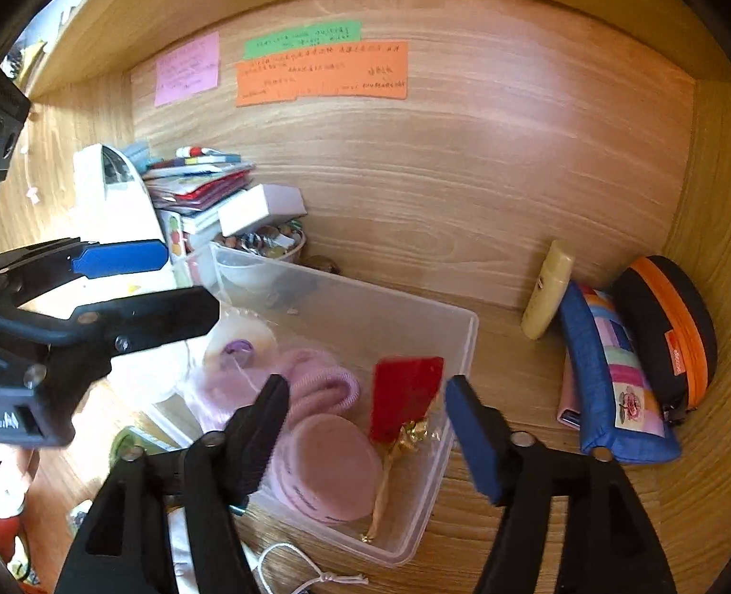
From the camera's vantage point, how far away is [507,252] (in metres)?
0.289

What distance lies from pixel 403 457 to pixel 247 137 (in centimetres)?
37.7

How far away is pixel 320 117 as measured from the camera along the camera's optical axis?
272 mm

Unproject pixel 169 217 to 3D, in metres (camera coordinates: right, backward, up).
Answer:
(-0.222, -0.270, 0.092)

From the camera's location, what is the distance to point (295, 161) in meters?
0.310

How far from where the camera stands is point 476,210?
0.908 ft

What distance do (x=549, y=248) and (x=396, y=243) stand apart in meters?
0.168

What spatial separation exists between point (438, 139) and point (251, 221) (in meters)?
0.204

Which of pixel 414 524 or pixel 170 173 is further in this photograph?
pixel 170 173

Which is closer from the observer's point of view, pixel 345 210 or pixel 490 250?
pixel 490 250

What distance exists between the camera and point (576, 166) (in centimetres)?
21.1

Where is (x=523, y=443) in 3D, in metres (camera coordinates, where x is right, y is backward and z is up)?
(0.044, -0.066, -0.041)

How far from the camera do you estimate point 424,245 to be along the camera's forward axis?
318 millimetres

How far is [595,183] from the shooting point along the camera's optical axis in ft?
0.685

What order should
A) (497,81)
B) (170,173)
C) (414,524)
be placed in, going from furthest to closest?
(170,173) > (497,81) > (414,524)

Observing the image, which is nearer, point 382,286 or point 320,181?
point 320,181

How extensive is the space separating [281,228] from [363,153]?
0.123m

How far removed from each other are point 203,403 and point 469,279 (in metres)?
0.289

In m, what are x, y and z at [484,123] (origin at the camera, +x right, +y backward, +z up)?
(0.112, -0.226, 0.164)

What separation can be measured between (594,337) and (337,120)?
31.9 cm

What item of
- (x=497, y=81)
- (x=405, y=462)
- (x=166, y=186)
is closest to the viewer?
(x=405, y=462)

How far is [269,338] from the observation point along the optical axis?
210 mm

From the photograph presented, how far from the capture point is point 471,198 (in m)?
0.273
